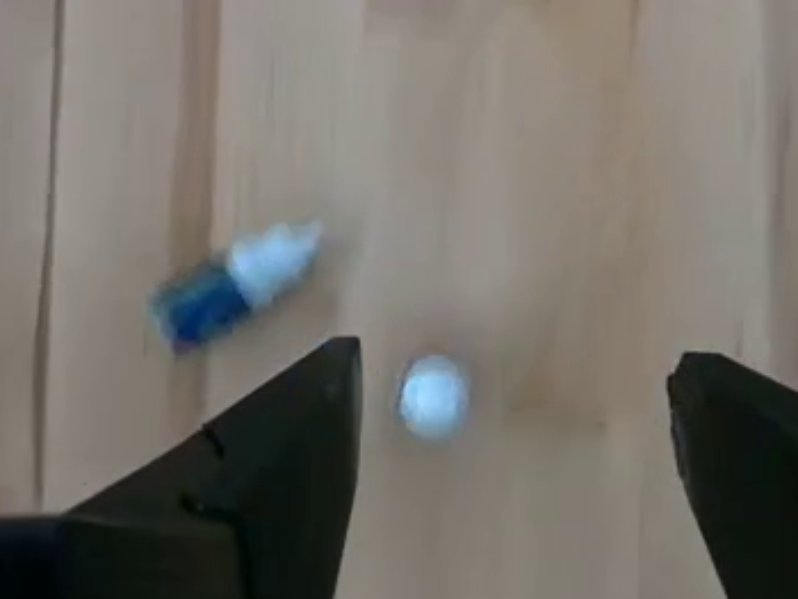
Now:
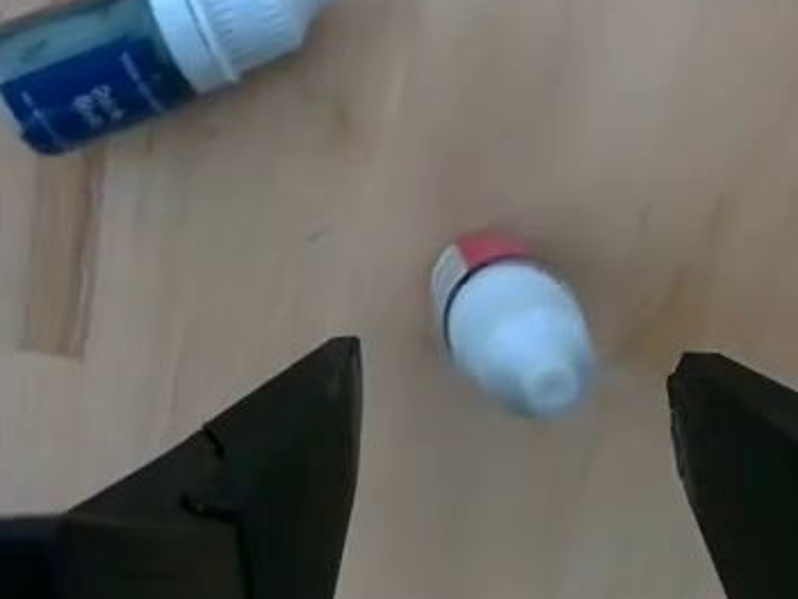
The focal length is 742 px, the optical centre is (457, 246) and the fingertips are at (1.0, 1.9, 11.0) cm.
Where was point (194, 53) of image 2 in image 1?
[251, 290]
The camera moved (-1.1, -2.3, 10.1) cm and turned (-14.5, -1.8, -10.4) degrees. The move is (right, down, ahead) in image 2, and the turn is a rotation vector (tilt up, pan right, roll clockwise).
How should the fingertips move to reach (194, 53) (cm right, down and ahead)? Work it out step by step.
Same point in image 1: (251, 290)
Lens distortion: small
Corrected for the turn = (251, 290) rotated by (14.5, 1.8, 10.4) degrees = (284, 65)
Disparity in x = 284 - 194 = 90 px
Pixels from centre = 284 - 457 = -173 px
Depth = (focal length * move right - pixels from centre * move ahead) / disparity = (742 * (-1.1) - (-173) * 10.1) / 90 = (-816.2 - (-1747.3)) / 90 = 931.1 / 90 = 10.3 cm
Right of the camera = (x - centre x) * depth / focal length = (194 - 457) * 10.3 / 742 = -3.7 cm
Down from the camera = (y - centre y) * depth / focal length = (53 - 246) * 10.3 / 742 = -2.7 cm
From the fingertips = (right, down, depth) - fingertips = (-3.7, -2.7, 10.3) - (1.0, 1.9, 11.0) = (-4.7, -4.6, -0.7) cm
Would closing now pinch that exact spot? no
